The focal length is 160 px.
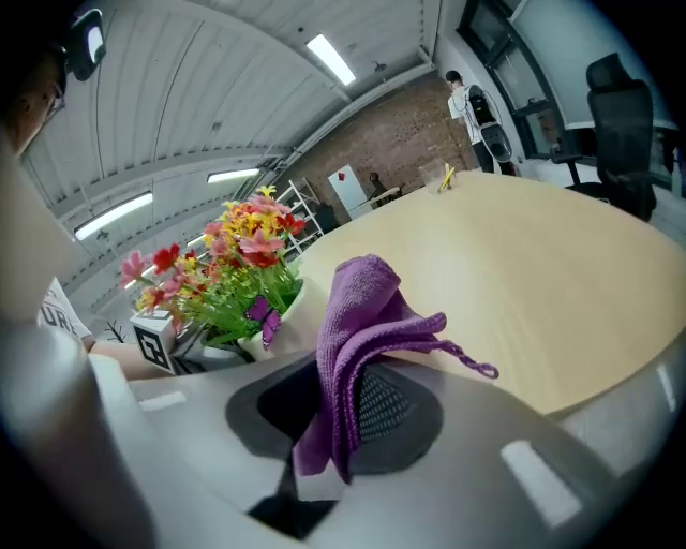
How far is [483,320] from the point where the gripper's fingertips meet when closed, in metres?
0.14

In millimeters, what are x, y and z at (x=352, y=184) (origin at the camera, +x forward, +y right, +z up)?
(3207, 302, 1859)

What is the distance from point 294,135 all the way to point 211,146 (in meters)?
2.07

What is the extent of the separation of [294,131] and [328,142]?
34.50 inches

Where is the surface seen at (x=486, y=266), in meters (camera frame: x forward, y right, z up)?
(0.161, 0.185, 0.007)

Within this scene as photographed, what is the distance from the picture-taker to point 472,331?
0.12 m

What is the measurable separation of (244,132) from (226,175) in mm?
881

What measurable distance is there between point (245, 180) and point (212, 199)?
1114 millimetres

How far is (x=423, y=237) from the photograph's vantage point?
12.38 inches

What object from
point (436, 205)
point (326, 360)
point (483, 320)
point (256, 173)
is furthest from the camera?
point (256, 173)

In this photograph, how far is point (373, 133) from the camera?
2948 mm

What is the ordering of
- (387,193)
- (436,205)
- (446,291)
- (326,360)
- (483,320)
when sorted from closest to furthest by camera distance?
(326,360)
(483,320)
(446,291)
(436,205)
(387,193)

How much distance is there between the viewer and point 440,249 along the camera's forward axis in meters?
0.25

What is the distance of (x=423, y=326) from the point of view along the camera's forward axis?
8.1cm

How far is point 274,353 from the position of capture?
0.17m

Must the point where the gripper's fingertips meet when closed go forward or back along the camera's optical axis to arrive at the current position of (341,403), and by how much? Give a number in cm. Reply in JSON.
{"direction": "back", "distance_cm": 2.7}

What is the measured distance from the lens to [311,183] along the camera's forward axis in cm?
417.1

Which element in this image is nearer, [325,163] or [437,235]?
[437,235]

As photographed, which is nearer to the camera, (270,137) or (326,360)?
(326,360)

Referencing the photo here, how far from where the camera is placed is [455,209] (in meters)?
0.34

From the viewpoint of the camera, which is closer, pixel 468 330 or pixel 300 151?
pixel 468 330

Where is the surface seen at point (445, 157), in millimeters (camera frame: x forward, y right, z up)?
(2653, 2292, 2455)

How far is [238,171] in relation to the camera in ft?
8.76

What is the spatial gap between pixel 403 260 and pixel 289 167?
16.638ft

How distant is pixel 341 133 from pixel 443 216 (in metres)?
4.26

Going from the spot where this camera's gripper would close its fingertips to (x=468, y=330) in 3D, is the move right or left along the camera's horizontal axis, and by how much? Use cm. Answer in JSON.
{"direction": "right", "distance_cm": 12.7}

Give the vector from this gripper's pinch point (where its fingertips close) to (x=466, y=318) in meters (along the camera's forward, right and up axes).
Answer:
(0.024, 0.132, 0.007)
